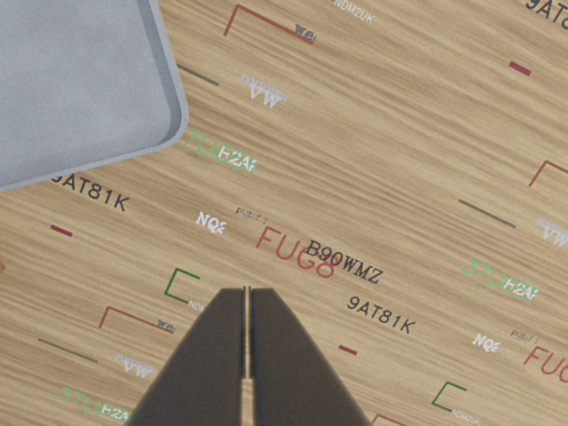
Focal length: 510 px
Operator: Tell me the distance between the camera and point (564, 410). (Unit: metres)
Robot: 0.459 metres
Operator: Find the depth of point (517, 24). (Unit: metres)
Robot: 0.354 metres
Operator: Please determine how far apart the tray at (19, 91) and point (186, 78) are. (Unit: metres)
Robot: 0.117 metres
